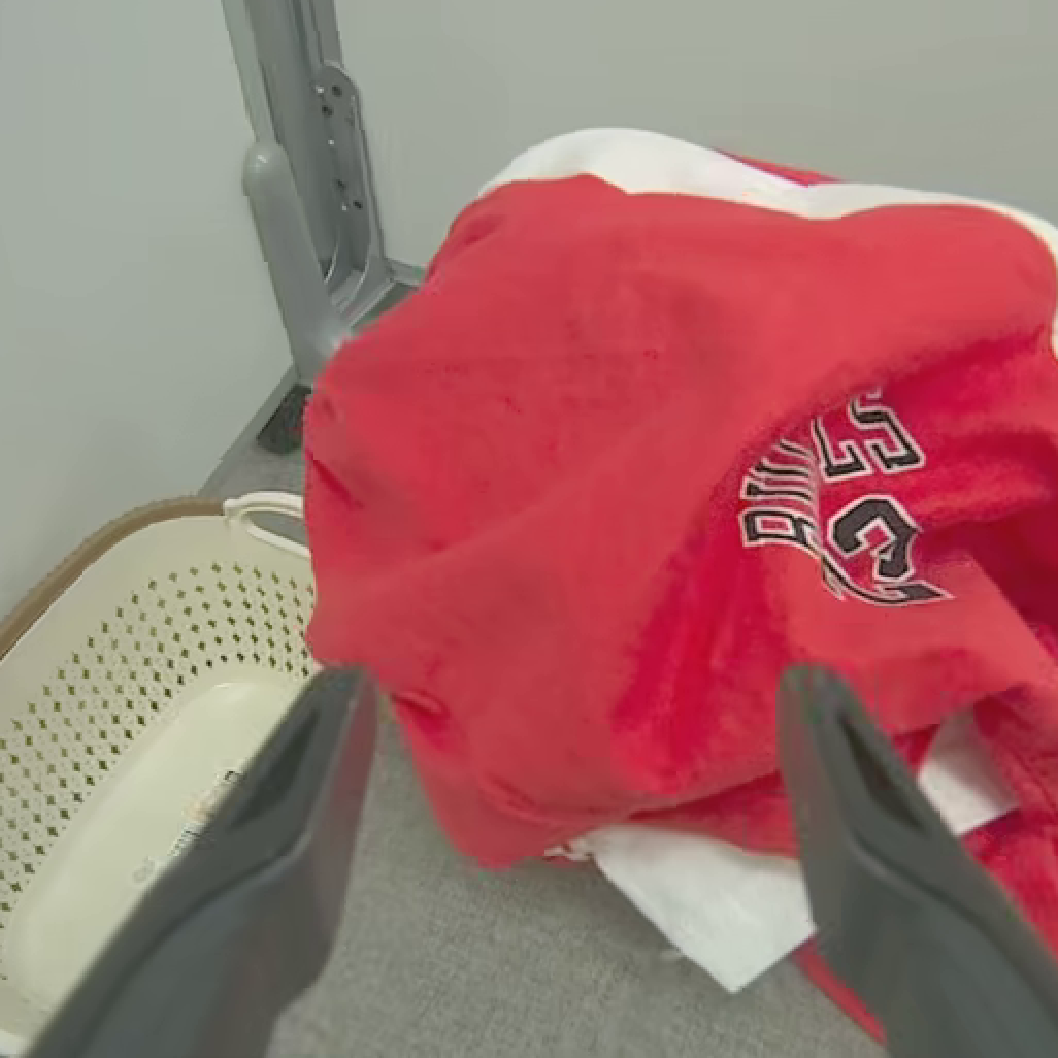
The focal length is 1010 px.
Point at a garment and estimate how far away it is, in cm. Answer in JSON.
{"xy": [667, 446], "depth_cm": 18.3}
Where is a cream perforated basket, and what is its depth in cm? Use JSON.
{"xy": [48, 755], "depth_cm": 57.5}
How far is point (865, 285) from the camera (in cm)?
19.4
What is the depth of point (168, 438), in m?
0.652
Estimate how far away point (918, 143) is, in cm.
61.9
